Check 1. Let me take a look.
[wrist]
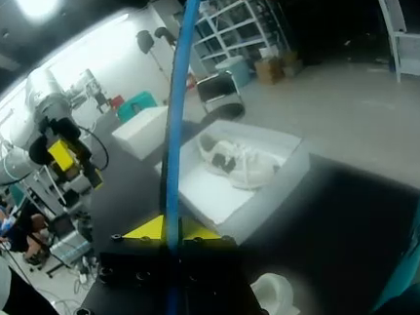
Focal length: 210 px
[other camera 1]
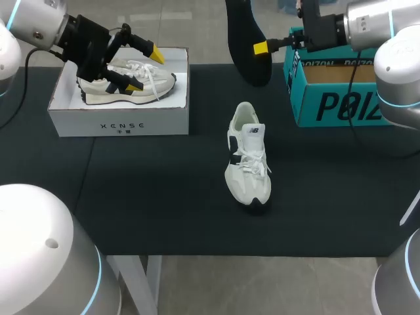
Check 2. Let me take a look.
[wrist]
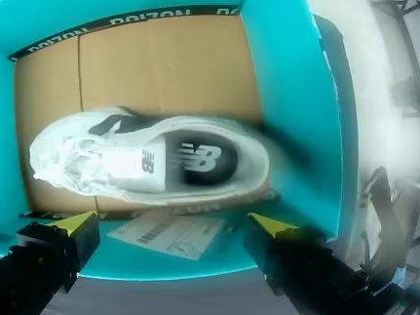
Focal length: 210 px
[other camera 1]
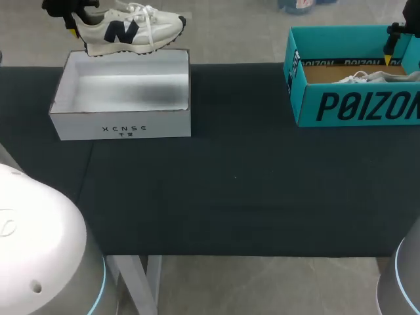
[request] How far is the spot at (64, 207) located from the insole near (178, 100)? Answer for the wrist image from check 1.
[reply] 245 cm.
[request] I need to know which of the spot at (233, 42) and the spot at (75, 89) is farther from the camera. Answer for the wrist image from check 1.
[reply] The spot at (233, 42).
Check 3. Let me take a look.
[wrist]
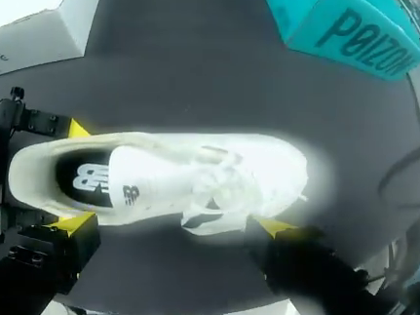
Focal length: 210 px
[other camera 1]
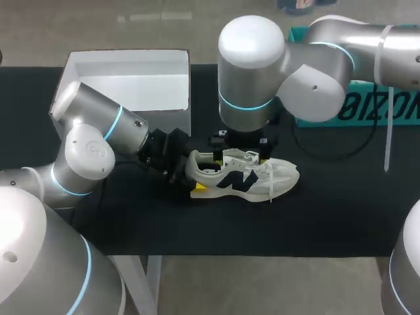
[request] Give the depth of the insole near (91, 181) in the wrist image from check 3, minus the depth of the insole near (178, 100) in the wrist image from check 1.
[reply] 8 cm.
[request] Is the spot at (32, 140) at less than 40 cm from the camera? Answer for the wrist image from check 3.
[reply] Yes.
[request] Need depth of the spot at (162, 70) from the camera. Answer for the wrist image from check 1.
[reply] 425 cm.
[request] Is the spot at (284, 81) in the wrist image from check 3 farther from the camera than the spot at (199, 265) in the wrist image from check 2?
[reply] Yes.
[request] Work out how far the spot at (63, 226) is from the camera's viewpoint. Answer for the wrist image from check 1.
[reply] 152 cm.
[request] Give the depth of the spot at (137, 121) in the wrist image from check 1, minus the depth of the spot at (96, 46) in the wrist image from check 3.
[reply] 91 cm.
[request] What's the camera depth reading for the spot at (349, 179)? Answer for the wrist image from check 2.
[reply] 33 cm.
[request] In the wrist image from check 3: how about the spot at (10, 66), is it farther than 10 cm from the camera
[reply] Yes.
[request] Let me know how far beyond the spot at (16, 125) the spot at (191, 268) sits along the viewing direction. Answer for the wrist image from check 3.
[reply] 11 cm.
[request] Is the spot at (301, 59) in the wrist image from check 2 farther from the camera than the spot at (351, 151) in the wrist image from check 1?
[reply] No.
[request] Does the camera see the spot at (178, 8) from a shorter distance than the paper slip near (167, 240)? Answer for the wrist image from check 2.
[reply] No.
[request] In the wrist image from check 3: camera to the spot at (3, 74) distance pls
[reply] 19 cm.
